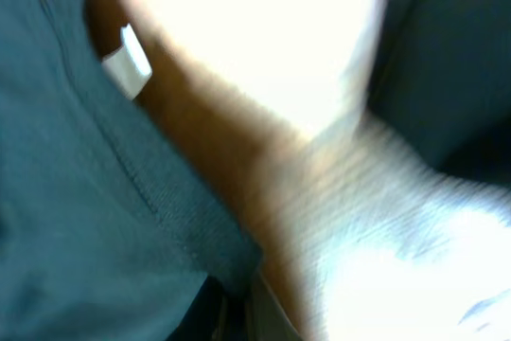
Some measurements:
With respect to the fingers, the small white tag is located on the left.
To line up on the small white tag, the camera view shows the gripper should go up.
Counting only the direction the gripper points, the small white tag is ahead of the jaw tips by 6.7 centimetres.
